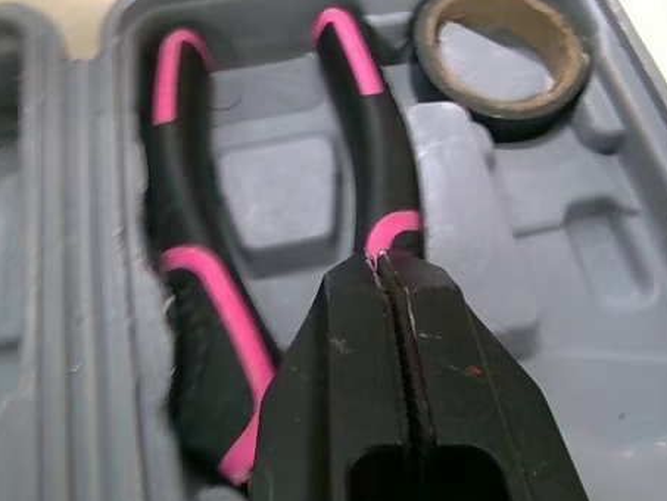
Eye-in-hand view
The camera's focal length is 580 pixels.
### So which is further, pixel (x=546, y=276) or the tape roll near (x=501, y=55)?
The tape roll near (x=501, y=55), it's more distant.

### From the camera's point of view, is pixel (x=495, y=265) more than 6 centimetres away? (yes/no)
yes

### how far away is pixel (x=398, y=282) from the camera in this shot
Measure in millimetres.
That's 83 millimetres.

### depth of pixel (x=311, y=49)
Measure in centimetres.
Close to 14.0 centimetres.

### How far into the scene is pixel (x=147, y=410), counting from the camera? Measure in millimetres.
Estimated at 98 millimetres.

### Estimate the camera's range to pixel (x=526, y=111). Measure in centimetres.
Depth: 12.4 centimetres.

